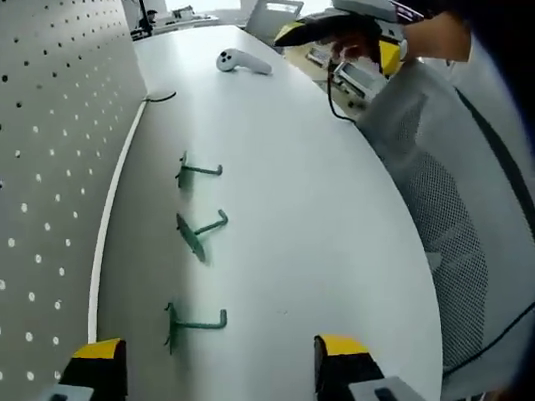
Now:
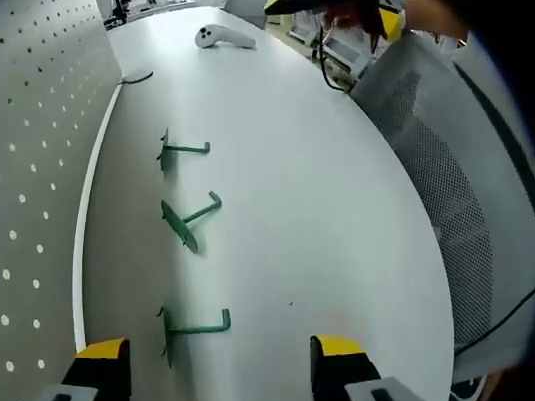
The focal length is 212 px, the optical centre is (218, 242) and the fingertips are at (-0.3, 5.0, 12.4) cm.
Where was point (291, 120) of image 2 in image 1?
[297, 148]
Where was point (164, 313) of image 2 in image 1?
[171, 308]
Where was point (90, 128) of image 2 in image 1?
[115, 144]
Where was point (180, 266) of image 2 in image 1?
[188, 272]
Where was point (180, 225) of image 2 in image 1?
[191, 236]
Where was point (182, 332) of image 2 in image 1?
[185, 325]
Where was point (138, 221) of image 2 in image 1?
[154, 229]
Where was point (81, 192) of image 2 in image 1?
[104, 205]
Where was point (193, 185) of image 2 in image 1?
[205, 202]
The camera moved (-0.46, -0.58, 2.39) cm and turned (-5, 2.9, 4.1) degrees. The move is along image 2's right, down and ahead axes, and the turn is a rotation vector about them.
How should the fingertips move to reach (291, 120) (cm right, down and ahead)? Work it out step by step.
In image 1: (297, 148)
Lens distortion: too large to triangulate
Estimated depth ≈ 19.5 cm
Right of the camera ≈ 8.0 cm
Down from the camera ≈ -13.4 cm
Offset = (right, down, depth) − fingertips = (8.0, -13.4, 19.5) − (-0.3, 5.0, 12.4) = (8.3, -18.4, 7.1) cm
If I closed now, would that point be between the fingertips? no
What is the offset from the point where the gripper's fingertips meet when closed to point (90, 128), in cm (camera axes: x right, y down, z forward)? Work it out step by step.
In image 1: (115, 144)
Lens distortion: too large to triangulate
Estimated depth ≈ 18.1 cm
Right of the camera ≈ -14.5 cm
Down from the camera ≈ -12.8 cm
Offset = (right, down, depth) − fingertips = (-14.5, -12.8, 18.1) − (-0.3, 5.0, 12.4) = (-14.2, -17.8, 5.7) cm
If I closed now, would that point be between the fingertips? no
